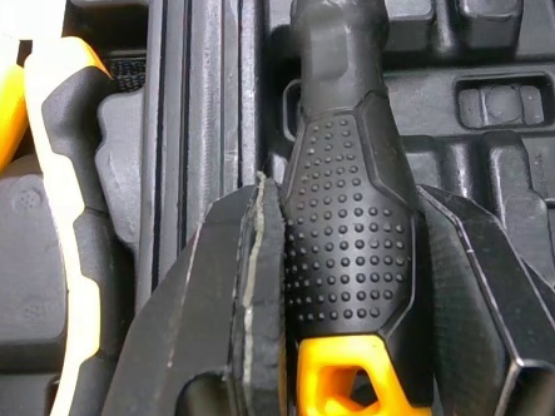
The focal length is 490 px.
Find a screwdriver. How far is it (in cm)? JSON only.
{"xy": [358, 302], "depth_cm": 7.3}
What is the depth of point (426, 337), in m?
0.074
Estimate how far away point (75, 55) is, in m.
0.124
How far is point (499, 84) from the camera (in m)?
0.128
